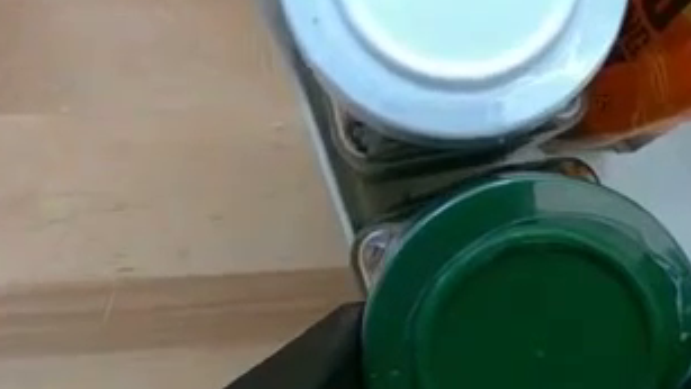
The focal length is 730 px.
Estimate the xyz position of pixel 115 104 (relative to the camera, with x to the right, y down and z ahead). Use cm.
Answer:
(-5.9, -2.3, 20.6)

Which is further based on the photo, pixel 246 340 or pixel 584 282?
pixel 246 340

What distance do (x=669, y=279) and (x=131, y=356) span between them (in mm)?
154

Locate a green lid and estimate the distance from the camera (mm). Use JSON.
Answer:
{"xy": [530, 349], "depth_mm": 87}

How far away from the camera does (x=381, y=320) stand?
0.090m

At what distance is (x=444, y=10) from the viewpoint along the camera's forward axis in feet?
0.295

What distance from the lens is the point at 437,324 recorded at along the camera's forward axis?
0.088 meters

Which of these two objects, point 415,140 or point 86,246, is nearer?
point 415,140

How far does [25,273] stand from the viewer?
205mm

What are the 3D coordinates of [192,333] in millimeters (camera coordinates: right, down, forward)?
(-39, 37, 203)

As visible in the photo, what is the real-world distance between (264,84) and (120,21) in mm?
40

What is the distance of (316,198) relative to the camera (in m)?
0.202

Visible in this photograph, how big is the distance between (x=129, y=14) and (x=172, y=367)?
0.307ft

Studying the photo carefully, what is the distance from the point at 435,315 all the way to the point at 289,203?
11.8 cm

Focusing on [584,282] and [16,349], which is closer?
[584,282]

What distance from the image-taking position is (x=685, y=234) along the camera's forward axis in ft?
0.638

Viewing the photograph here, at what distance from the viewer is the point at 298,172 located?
203 mm

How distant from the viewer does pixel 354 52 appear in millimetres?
90
